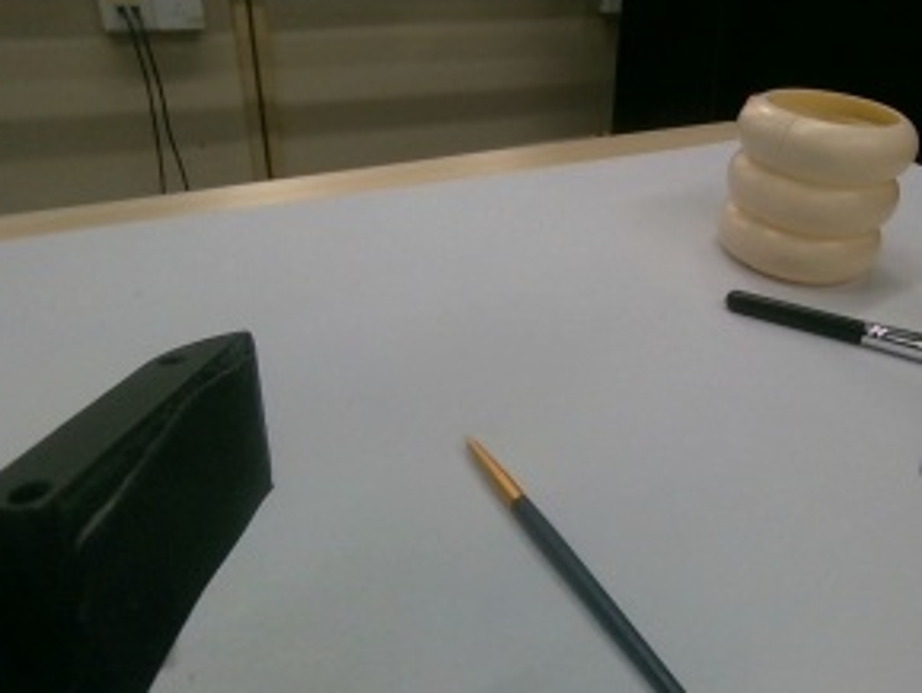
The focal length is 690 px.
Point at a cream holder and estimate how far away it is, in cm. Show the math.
Pixel: (827, 142)
Edge pixels: (728, 168), (893, 203)
Size in the image = sqrt((893 - 728)**2 + (203 - 168)**2) = 169 px
Real size ~ 9.6 cm
Depth = focal length * real size / size in the image = 690 * 9.6 / 169 = 39.2 cm
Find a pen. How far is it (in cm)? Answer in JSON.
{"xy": [527, 515], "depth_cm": 24.8}
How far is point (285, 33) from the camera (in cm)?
144.8
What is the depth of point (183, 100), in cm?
138.4
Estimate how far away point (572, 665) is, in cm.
20.5
